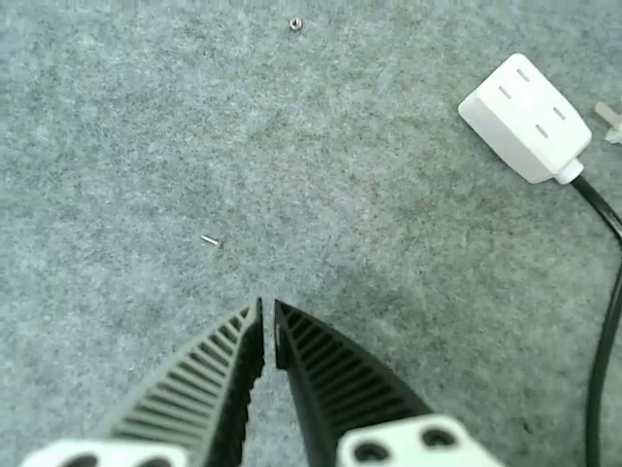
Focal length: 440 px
Checking the tiny pin at (210, 240) against pixel (315, 391), the farther from the camera turns out to be the tiny pin at (210, 240).
From the look of it, the small nut at (293, 22) is 18.2 cm from the camera.
In this image, the depth of pixel (394, 229) is roughly 16.8 cm.
In this image, the depth of pixel (359, 85) is roughly 17.9 cm.
The camera is separated from pixel (191, 207) by 16.6 cm.
Measured from the camera, pixel (153, 120) is 17.1 cm away.
Looking through the camera, pixel (223, 217) is about 16.6 cm away.
The range from the camera to pixel (226, 270) is 16.2 cm.
